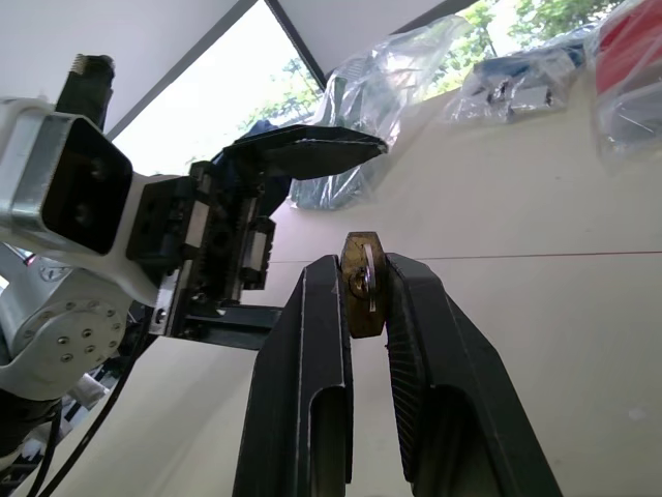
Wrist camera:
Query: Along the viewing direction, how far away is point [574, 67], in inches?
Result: 15.7 inches.
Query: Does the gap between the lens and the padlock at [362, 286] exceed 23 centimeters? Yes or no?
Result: No.
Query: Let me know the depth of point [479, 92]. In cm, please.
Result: 46.0 centimeters.
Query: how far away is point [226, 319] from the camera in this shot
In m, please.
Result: 0.156 meters.
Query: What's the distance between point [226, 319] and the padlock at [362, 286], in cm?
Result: 7.8 centimeters.
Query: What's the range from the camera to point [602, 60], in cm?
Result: 35.8 centimeters.
